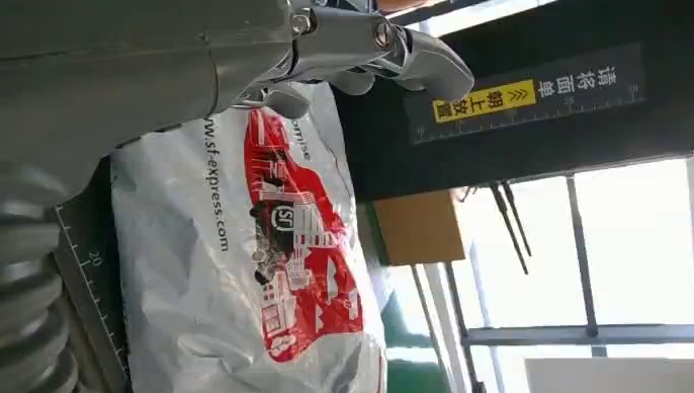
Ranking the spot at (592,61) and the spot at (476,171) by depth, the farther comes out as the spot at (476,171).
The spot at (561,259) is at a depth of 3.017 m.
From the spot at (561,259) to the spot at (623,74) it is 3.008 m.
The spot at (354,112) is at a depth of 0.470 m.
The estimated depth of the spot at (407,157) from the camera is 0.459 m.
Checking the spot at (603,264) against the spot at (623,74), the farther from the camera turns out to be the spot at (603,264).
